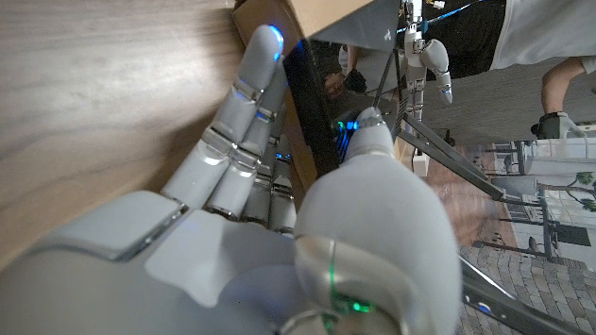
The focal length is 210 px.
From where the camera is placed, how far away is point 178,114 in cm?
13.9

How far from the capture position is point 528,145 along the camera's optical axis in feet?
2.739

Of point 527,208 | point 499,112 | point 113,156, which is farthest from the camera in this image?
point 499,112

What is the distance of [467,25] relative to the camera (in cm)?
99.0

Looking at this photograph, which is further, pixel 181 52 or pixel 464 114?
pixel 464 114

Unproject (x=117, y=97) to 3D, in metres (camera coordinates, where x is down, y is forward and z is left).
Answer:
(-0.036, 0.114, 0.100)

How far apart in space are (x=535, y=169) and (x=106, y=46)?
3.710 ft

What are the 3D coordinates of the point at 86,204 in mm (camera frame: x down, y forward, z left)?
(17, 102, 106)

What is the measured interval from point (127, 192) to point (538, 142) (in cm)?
124.4

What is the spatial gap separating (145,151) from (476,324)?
2.143 ft

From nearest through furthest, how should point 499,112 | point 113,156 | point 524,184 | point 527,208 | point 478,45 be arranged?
point 113,156 < point 527,208 < point 524,184 < point 478,45 < point 499,112

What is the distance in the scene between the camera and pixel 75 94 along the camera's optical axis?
0.330 feet

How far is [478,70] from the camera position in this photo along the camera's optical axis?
3.581 ft

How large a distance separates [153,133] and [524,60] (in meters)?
1.449

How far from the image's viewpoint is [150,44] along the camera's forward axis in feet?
0.418

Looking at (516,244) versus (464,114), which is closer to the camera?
(516,244)

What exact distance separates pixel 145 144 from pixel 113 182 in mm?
25

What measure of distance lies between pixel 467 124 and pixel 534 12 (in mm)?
1108

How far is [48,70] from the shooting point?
9.4cm

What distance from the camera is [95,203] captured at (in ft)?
0.344

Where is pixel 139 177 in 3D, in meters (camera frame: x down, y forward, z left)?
(0.006, 0.120, 0.093)

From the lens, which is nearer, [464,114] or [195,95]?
[195,95]

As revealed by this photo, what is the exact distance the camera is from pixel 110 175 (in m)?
0.110
